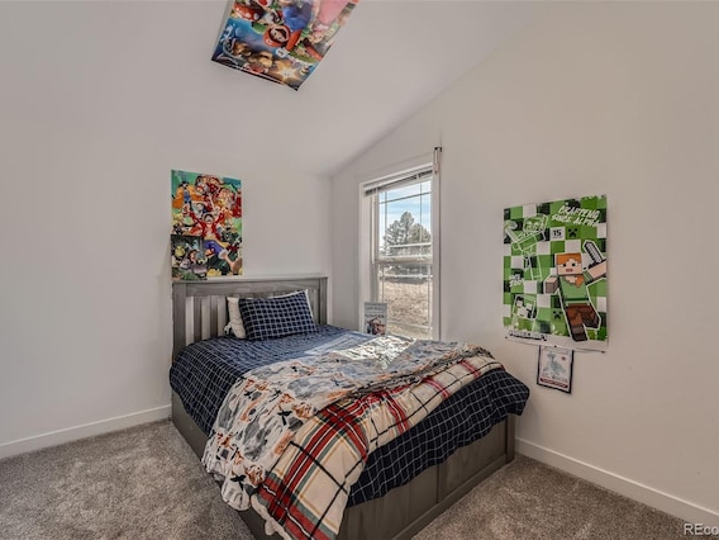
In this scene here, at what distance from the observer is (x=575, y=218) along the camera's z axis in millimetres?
2051

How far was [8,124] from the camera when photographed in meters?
2.21

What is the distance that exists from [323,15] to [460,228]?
156 cm

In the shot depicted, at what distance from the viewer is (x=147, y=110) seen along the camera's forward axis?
95.9 inches

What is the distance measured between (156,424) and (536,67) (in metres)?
3.54

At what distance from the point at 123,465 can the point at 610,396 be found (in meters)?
2.77

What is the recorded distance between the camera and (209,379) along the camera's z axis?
2.12 metres

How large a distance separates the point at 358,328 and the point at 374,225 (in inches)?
38.8

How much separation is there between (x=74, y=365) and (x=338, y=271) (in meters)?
2.18

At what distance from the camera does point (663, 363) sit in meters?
1.78

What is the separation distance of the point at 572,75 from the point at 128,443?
3561 millimetres

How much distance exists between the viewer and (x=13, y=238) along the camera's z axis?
224cm

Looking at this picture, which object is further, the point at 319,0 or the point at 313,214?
the point at 313,214

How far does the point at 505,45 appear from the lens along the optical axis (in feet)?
7.79

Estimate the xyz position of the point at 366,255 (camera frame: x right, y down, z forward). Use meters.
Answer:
(0.07, -0.14, 3.46)

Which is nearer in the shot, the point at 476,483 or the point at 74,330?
the point at 476,483

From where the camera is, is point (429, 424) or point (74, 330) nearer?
point (429, 424)

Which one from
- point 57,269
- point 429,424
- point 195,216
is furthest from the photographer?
point 195,216

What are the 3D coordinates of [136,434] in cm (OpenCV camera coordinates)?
(-155, 114, 254)

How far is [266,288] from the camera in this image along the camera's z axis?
10.6 ft

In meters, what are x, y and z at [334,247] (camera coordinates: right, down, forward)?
(-0.25, -0.23, 3.73)

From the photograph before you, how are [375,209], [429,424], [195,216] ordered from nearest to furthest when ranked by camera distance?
[429,424], [195,216], [375,209]

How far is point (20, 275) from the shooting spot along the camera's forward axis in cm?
227
